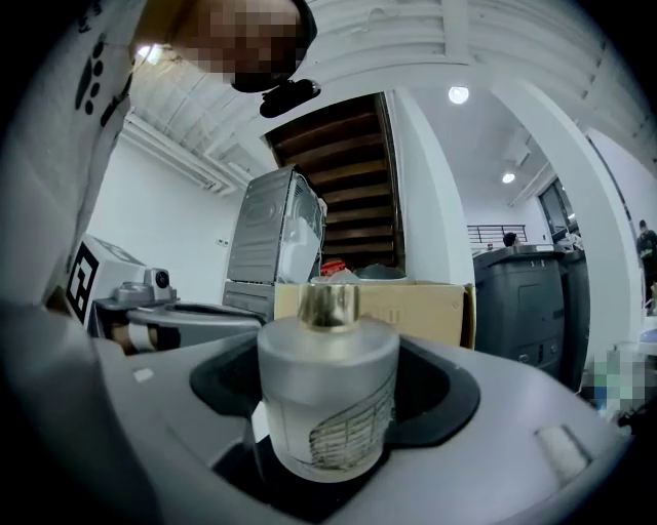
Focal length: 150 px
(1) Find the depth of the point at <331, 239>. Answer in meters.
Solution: 2.251 m.
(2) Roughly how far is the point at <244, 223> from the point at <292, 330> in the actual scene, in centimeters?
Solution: 113.8 cm.
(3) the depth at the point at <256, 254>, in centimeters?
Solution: 89.9 cm.
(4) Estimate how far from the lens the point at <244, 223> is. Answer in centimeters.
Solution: 101.2 cm.
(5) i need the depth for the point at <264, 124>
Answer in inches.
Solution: 45.7 in.
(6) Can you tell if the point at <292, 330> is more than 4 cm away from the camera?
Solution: Yes.
